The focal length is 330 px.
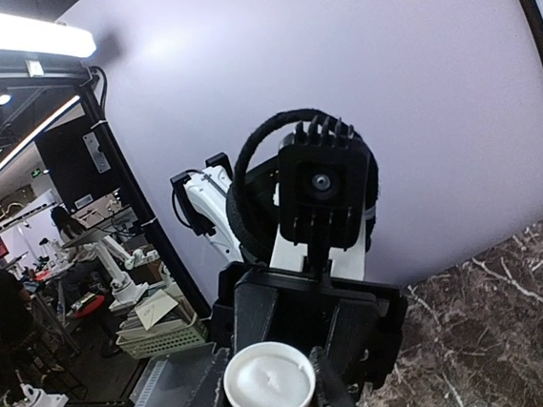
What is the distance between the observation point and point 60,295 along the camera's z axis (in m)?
2.894

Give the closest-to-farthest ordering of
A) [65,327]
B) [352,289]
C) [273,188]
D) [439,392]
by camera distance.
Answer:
[439,392], [352,289], [273,188], [65,327]

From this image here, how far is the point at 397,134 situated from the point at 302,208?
55.6 cm

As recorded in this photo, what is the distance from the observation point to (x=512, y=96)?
1.864 ft

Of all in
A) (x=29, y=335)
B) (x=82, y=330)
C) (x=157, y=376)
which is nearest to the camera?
(x=157, y=376)

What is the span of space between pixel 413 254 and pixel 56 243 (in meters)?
3.489

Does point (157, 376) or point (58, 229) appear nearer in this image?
point (157, 376)

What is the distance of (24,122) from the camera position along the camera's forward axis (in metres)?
3.417

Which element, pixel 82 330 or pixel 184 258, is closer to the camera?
pixel 184 258

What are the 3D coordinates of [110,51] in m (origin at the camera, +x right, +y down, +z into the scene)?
(-0.359, -0.336, 0.613)

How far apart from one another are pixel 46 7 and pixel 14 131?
222.8 cm

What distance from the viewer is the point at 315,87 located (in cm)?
60.7

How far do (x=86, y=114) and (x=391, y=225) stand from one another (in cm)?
72.1

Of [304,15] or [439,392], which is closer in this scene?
[439,392]

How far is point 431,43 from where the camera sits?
556 mm

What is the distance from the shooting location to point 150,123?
658mm

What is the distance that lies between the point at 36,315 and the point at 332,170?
3.449 m

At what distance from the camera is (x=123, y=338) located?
31.75 inches

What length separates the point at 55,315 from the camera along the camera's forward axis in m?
2.749

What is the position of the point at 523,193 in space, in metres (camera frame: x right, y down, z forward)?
(0.608, -0.019, 0.629)

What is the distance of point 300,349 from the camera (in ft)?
0.511

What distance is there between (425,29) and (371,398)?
693 mm

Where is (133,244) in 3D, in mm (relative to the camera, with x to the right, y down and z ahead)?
(-413, 124, 915)
